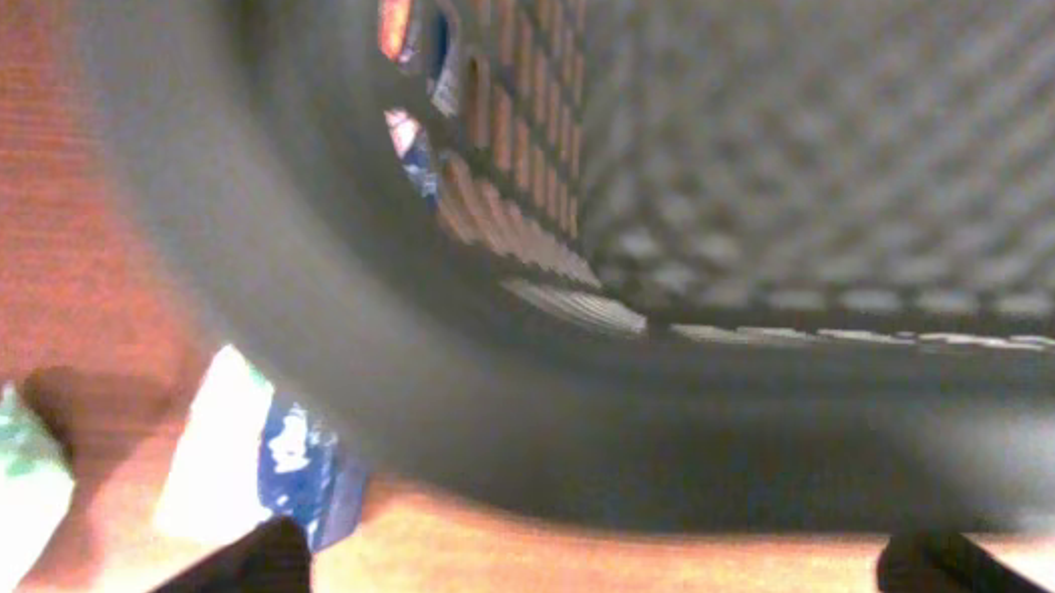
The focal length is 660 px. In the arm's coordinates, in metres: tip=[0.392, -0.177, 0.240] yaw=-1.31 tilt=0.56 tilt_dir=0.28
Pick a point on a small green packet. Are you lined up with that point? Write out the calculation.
Small green packet: pixel (23, 469)
Where the gripper would land: (621, 439)
Offset right in the picture ≈ -0.284 m
Offset up in the picture ≈ -0.018 m
Picture right, in the arm's axes = (cos(yaw), sin(yaw)) = (cos(-1.31), sin(-1.31)) = (0.258, -0.966)
Picture up, in the arm's axes = (-sin(yaw), cos(yaw)) = (0.966, 0.258)
Move = offset right × picture right + offset up × picture up = -0.284 × (0.258, -0.966) + (-0.018) × (0.966, 0.258) = (-0.091, 0.270) m
Target = tip + move = (0.392, -0.177) + (-0.091, 0.270) = (0.301, 0.093) m
Length of the move = √((-0.091)² + 0.270²) = 0.285 m
Lined up (within 0.02 m)? 0.285 ≥ 0.02, so no
